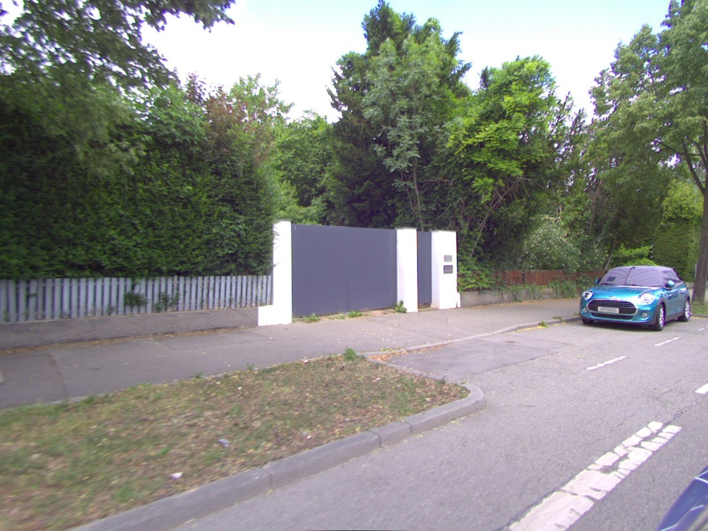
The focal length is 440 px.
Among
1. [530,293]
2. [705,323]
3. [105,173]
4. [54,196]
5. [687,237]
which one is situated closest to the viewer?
[54,196]

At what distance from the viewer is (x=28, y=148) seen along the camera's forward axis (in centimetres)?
618

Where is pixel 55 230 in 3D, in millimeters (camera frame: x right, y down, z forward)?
(-4209, -470, 6222)

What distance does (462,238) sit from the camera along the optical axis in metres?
13.4

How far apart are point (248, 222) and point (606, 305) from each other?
8295mm

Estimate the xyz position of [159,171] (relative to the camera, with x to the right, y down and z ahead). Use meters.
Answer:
(-3.20, -1.51, 7.26)

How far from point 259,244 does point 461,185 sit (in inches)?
274

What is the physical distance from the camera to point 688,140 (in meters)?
16.4

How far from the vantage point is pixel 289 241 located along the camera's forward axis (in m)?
9.06

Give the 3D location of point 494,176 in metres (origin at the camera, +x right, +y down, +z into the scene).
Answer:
(4.09, -2.50, 12.77)

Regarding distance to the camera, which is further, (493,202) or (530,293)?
(530,293)

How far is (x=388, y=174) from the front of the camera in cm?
1431

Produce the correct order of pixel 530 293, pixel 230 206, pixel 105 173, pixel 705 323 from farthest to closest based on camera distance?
pixel 530 293 > pixel 705 323 > pixel 230 206 > pixel 105 173

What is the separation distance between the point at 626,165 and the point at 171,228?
53.8 feet

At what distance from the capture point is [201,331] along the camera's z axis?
779 cm

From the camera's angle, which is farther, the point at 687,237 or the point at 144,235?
the point at 687,237

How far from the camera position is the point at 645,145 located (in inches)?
663

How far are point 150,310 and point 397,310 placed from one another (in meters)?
5.90

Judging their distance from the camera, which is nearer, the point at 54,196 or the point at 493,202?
the point at 54,196

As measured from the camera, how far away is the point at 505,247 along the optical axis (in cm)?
1544

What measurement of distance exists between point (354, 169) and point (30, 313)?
10339mm

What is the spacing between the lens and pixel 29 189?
613 cm

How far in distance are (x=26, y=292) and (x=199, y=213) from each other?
9.05 ft
